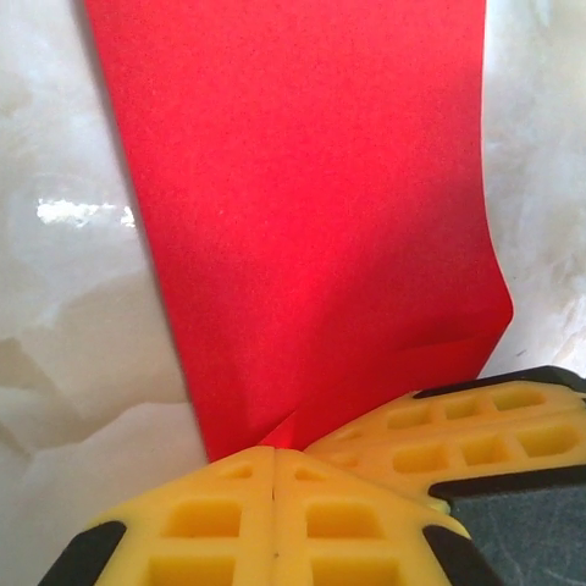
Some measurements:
am I lined up on the red sheet at pixel (305, 209) to within 0.02m no
What advance is still needed to bring the fingertips level with the red sheet at pixel (305, 209)? approximately 0.028m
